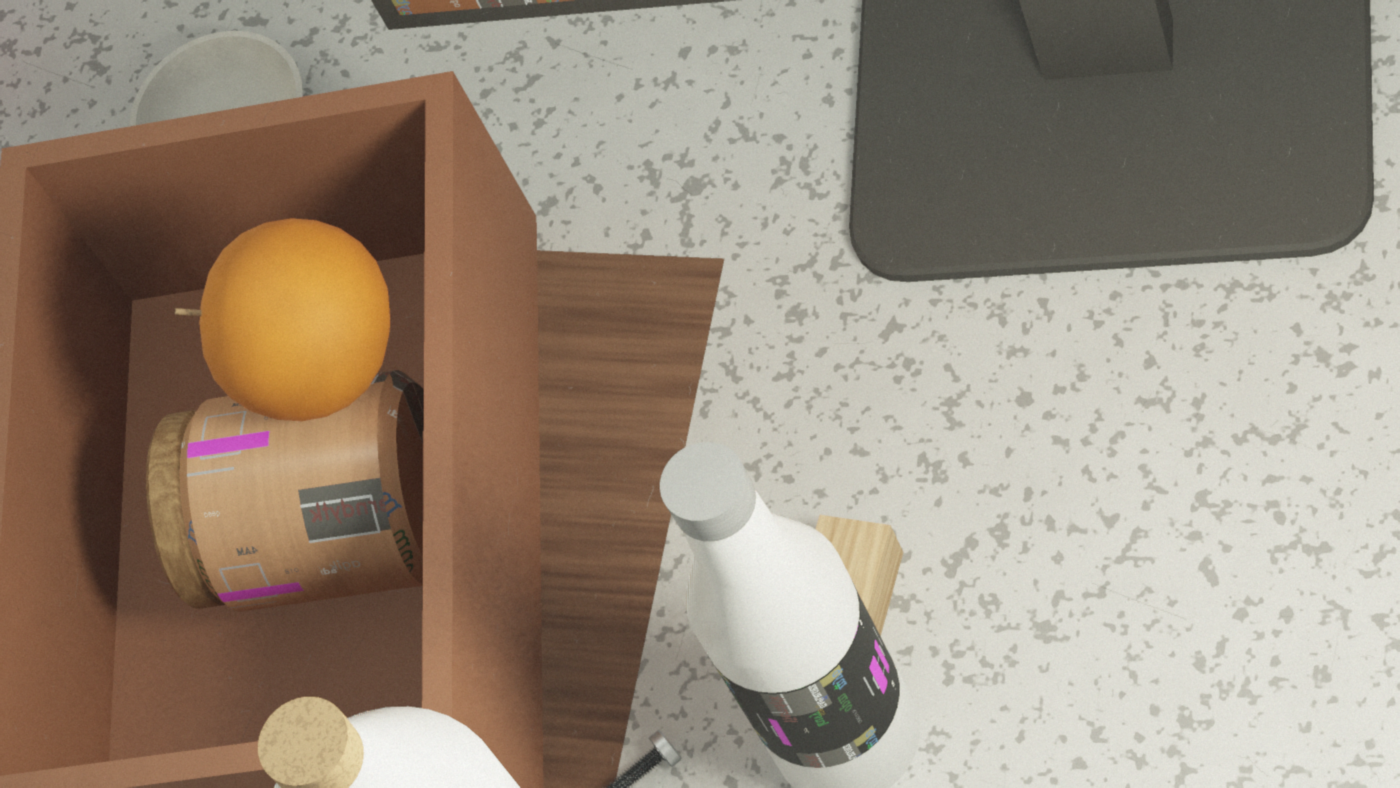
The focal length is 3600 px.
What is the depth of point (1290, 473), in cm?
143.6
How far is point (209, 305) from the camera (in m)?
1.417
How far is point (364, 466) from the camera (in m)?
1.440
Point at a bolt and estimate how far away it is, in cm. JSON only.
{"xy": [648, 761], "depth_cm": 143.7}
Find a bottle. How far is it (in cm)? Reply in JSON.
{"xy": [788, 631], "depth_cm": 129.0}
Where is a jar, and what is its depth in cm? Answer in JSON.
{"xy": [290, 500], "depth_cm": 144.6}
